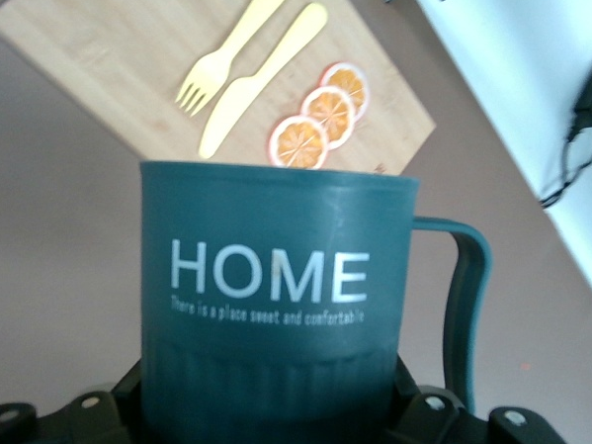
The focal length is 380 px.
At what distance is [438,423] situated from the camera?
0.100 m

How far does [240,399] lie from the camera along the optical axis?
84 millimetres

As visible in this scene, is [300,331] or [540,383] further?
[540,383]

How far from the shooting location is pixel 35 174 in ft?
0.927

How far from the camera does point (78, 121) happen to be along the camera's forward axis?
0.954ft

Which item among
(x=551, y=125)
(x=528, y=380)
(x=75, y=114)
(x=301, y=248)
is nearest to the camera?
(x=301, y=248)

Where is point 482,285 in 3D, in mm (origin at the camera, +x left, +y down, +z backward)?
(-64, 22, -129)

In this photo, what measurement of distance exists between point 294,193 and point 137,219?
0.273m

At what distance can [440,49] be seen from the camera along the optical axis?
44.3 cm

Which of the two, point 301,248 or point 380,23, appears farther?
point 380,23

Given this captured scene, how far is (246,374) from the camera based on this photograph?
8.3cm

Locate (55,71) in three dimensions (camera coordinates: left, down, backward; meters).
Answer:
(0.169, -0.106, -0.268)

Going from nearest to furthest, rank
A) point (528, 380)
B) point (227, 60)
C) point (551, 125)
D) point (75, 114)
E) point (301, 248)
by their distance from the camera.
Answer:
point (301, 248), point (75, 114), point (227, 60), point (551, 125), point (528, 380)

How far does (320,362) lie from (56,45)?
0.965ft

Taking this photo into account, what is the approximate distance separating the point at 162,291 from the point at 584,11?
0.741m

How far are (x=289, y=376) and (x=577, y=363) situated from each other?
31.90 inches

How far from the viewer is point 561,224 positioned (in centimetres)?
60.2

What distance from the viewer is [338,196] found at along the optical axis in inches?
3.20

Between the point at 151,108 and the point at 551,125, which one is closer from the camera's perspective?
the point at 151,108

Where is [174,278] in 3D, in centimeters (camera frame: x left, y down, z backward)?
(2.7, 1.3, -8.5)

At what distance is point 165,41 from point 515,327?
23.64 inches

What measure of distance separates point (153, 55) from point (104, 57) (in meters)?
0.035

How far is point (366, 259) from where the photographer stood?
86mm
